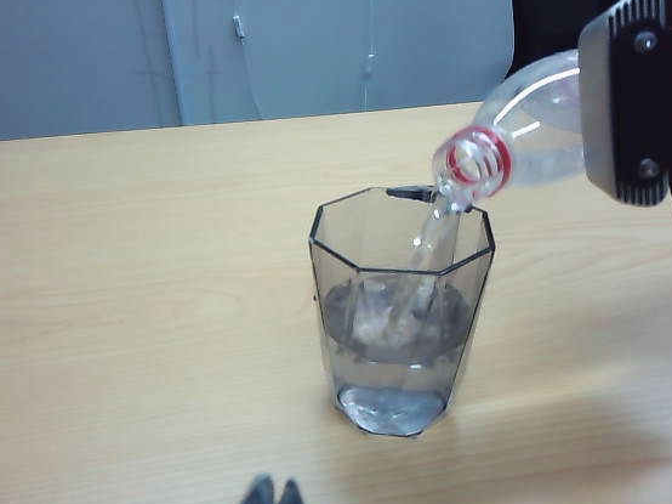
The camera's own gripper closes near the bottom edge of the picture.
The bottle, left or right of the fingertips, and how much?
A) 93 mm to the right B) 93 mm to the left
A)
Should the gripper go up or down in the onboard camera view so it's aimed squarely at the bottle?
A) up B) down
A)
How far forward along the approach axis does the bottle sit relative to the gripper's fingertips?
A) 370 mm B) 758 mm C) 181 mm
C)
